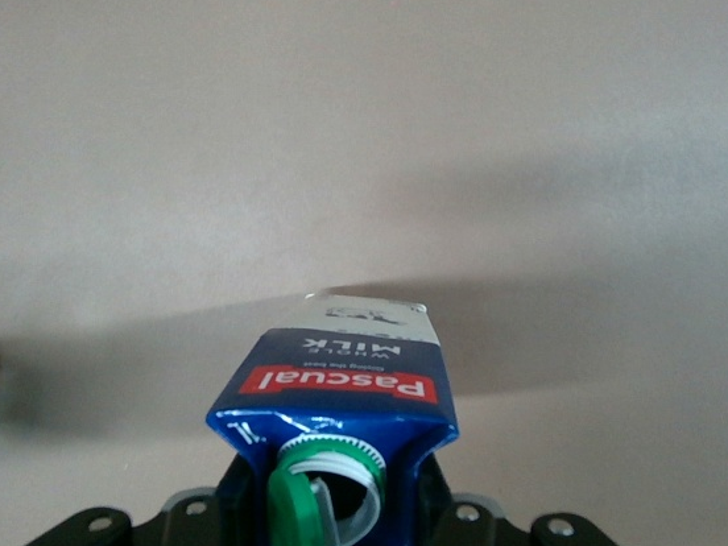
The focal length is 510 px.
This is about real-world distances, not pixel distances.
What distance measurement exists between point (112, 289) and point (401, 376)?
26.8 cm

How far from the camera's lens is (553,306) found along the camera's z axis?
1.119 feet

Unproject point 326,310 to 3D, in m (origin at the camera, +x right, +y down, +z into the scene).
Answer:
(-0.017, 0.018, 0.238)

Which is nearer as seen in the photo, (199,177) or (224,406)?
(224,406)

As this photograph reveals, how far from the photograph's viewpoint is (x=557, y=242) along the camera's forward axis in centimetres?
33.7

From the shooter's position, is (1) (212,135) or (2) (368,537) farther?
(1) (212,135)

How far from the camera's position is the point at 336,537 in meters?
0.122

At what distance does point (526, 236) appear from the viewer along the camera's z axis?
337mm

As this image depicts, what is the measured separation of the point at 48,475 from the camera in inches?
14.36

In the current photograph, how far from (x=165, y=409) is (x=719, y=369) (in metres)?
0.385

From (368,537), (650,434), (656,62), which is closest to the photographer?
(368,537)

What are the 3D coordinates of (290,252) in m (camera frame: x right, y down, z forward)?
(-0.049, -0.014, 0.343)

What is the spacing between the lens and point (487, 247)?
1.111ft

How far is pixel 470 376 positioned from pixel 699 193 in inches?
7.58

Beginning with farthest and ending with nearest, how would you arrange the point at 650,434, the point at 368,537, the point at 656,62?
the point at 650,434 → the point at 656,62 → the point at 368,537

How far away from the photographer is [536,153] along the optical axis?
0.332 metres

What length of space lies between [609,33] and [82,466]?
18.21 inches

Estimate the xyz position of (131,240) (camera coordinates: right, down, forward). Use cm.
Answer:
(-15.7, -2.2, 34.6)

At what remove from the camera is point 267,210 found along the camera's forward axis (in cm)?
34.1

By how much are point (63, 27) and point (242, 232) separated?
172 millimetres

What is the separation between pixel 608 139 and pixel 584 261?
0.080 metres

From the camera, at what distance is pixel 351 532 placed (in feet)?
0.428

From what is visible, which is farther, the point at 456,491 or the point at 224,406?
the point at 456,491
